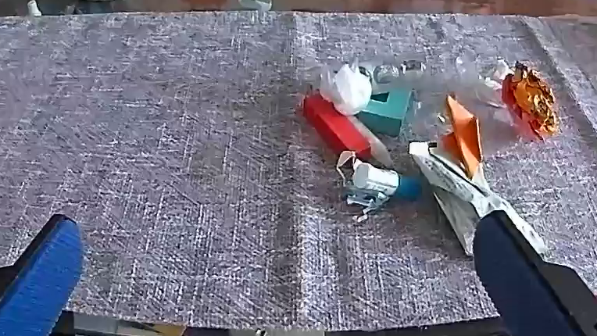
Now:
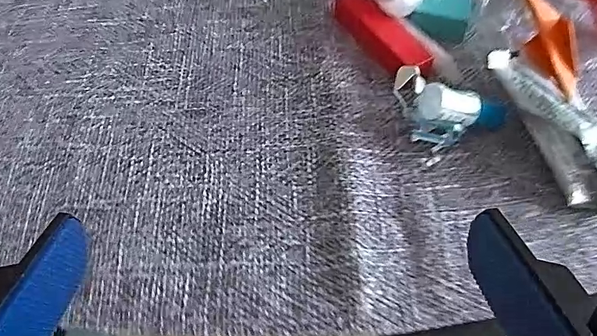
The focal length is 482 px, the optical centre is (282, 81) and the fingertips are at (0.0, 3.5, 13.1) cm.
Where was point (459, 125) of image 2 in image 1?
[382, 194]
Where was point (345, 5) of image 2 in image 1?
[310, 105]
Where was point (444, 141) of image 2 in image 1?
[371, 204]
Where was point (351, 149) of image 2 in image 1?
[303, 207]
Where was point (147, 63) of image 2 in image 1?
[160, 138]
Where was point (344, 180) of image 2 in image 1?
[296, 227]
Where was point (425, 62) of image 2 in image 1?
[364, 148]
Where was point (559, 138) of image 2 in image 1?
[460, 207]
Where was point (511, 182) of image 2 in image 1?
[422, 236]
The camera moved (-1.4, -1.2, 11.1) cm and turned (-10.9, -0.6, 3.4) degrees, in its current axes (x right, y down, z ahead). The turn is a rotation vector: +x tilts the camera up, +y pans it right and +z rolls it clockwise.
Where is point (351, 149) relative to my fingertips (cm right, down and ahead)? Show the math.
Same point in image 1: (303, 207)
Lens distortion: small
With the camera's turn undone = (303, 207) rotated by (10.9, 0.6, -3.4) degrees = (312, 111)
Shift in x = 312 - 351 = -39 px
Pixels from centre = 312 - 282 = 30 px
Depth = (focal length * move right - pixels from centre * move ahead) / shift = (482 * (-1.4) - 30 * 11.1) / (-39) = (-674.8 - 333) / (-39) = -1007.8 / (-39) = 25.8 cm
Right of the camera = (x - centre x) * depth / focal length = (351 - 282) * 25.8 / 482 = 3.7 cm
Down from the camera = (y - centre y) * depth / focal length = (149 - 81) * 25.8 / 482 = 3.6 cm
Offset = (right, down, depth) - fingertips = (3.7, 3.6, 25.8) - (0.0, 3.5, 13.1) = (3.7, 0.1, 12.7) cm
Would the fingertips close on that exact spot? no
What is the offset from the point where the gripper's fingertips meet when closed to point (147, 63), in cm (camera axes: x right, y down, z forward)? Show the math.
Same point in image 1: (160, 138)
Lens distortion: small
With the camera's turn undone = (160, 138) rotated by (10.9, 0.6, -3.4) degrees = (167, 53)
Shift in x = 167 - 147 = 20 px
Pixels from centre = 167 - 282 = -115 px
Depth = (focal length * move right - pixels from centre * move ahead) / shift = (482 * (-1.4) - (-115) * 11.1) / 20 = (-674.8 - (-1276.5)) / 20 = 601.7 / 20 = 30.1 cm
Right of the camera ~ -8.7 cm
Down from the camera ~ -1.2 cm
Offset = (right, down, depth) - fingertips = (-8.7, -1.2, 30.1) - (0.0, 3.5, 13.1) = (-8.7, -4.7, 17.0) cm
Would the fingertips close on that exact spot? no
